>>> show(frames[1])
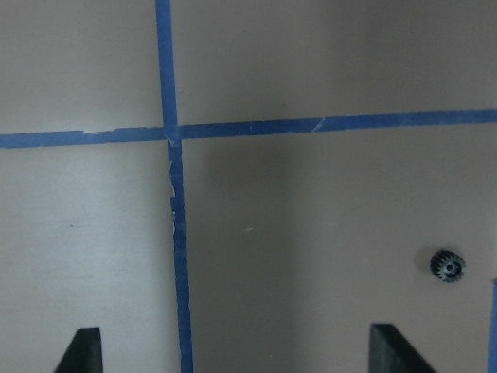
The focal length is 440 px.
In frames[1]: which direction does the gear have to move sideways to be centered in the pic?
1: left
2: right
1
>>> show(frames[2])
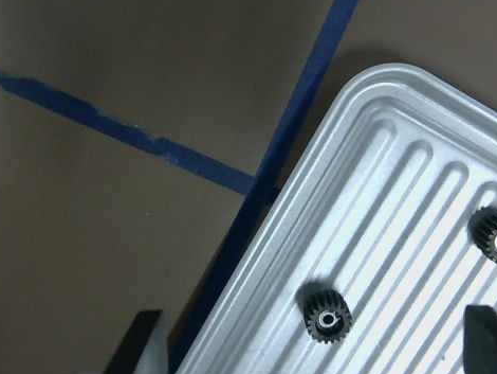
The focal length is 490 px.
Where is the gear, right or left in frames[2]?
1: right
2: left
1
